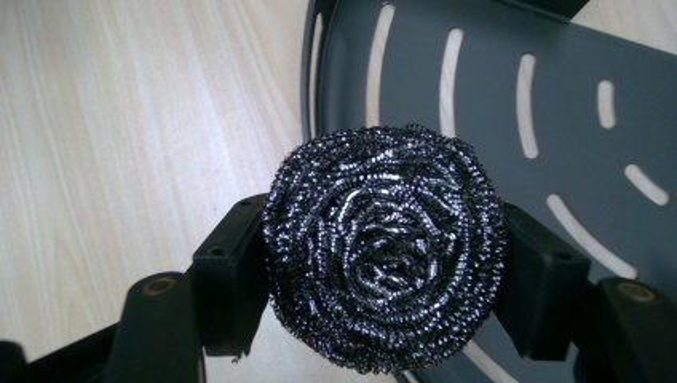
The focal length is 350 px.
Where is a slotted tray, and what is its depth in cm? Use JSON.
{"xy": [570, 185], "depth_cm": 17.8}
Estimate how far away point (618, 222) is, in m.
0.174
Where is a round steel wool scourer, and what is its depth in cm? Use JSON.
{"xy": [384, 227], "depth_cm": 6.8}
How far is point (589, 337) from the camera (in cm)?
6.4
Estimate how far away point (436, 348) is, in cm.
7.1
